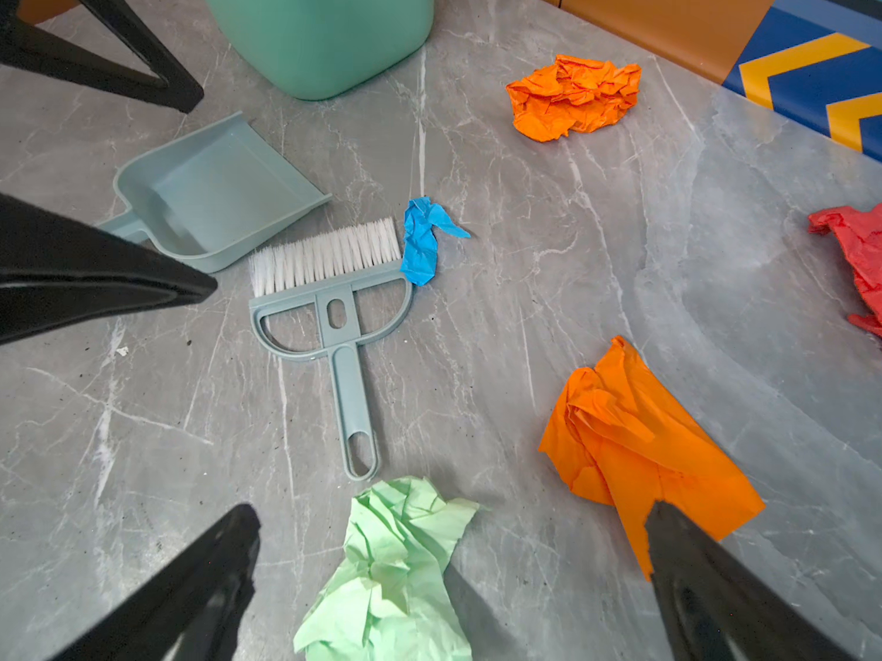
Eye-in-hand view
After swapping the dustpan @ (214,194) with the orange scrap @ (580,93), is the dustpan @ (214,194) on the right or left side of the orange scrap @ (580,93), as seen by the camera?
A: right
B: left
A: right
With a dark bar growing down from the image's top, would the dustpan @ (214,194) stay uncovered longer than the orange scrap @ (580,93)?
A: no
B: yes
B: yes
Suppose the picture is mirrored left-to-right. Is the orange scrap @ (580,93) then to the right or left of the dustpan @ (214,194)?
A: left
B: right
A: left
Measuring distance in pixels from the image's bottom edge, which of the dustpan @ (214,194) or the orange scrap @ (580,93) is closer?
A: the orange scrap
B: the dustpan
B: the dustpan
